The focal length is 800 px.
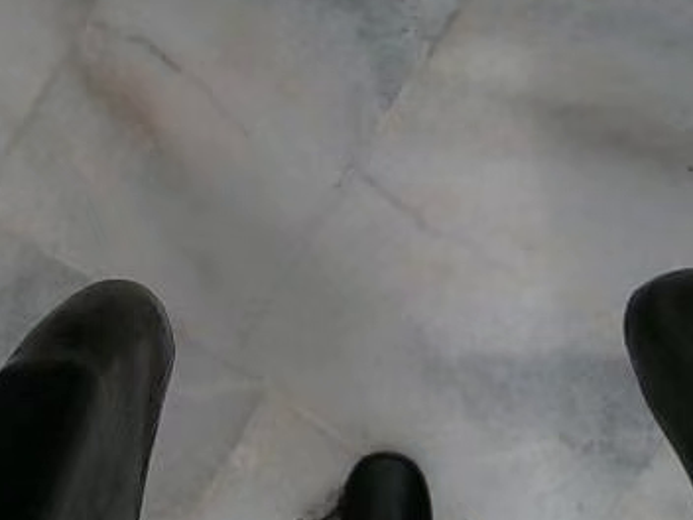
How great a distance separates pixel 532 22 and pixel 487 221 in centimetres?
16.8

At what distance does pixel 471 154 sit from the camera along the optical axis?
65.6cm

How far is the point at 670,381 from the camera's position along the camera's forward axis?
9.5 centimetres

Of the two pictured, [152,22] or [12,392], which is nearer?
[12,392]

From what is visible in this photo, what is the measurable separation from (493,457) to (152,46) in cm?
45.3

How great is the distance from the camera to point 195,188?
672mm

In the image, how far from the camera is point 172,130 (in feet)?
2.22

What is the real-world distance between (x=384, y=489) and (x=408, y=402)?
0.07 meters

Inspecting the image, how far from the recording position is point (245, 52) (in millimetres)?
678

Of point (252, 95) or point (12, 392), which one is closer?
point (12, 392)

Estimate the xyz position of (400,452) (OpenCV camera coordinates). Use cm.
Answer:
(4.3, 15.5, 63.9)

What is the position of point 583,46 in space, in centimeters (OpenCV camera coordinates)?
(19.1, -17.3, 65.8)

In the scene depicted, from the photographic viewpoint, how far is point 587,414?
2.069ft

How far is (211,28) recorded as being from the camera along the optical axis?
0.68 meters

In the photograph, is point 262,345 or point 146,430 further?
point 262,345

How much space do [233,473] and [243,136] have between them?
0.936 feet

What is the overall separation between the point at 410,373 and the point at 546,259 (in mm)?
142

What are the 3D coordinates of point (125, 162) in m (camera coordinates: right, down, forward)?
(-0.196, -0.086, 0.678)

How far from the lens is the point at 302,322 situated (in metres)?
0.66

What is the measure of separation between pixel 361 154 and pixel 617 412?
0.29m

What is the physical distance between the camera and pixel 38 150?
0.69 meters
